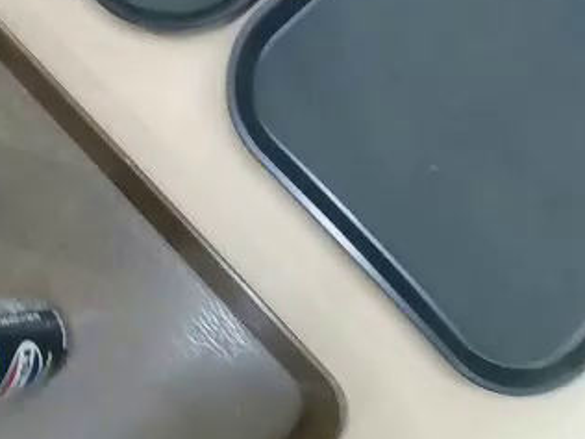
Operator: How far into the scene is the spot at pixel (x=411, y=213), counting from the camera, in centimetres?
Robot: 35.8 centimetres.
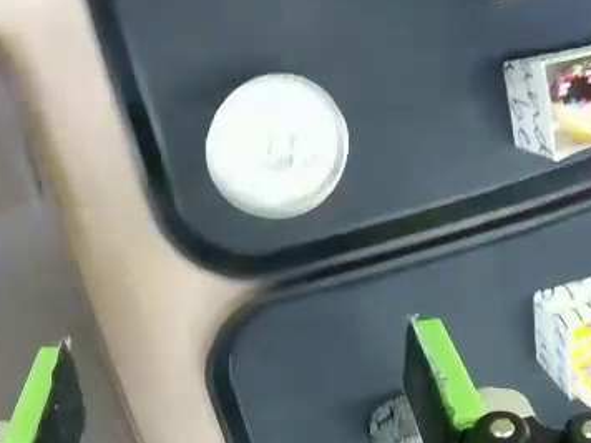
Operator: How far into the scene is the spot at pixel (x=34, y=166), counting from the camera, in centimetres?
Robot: 32.6 centimetres.
